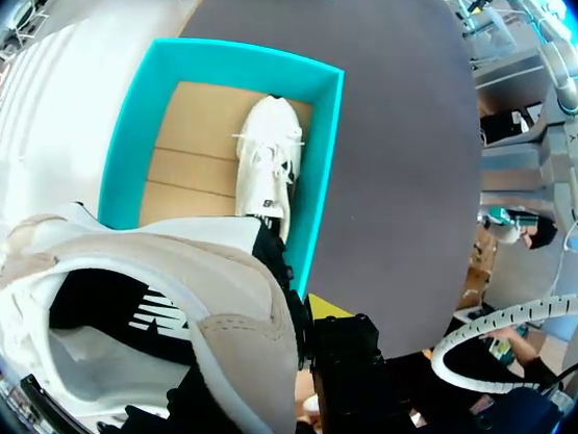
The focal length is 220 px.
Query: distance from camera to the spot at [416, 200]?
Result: Estimated at 474 mm.
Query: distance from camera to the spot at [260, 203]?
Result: Estimated at 287 mm.
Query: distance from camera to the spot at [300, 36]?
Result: Estimated at 382 mm.
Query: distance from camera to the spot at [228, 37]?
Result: Estimated at 350 mm.
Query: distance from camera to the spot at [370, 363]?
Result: Estimated at 59 mm.
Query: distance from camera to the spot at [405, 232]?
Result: Estimated at 474 mm.
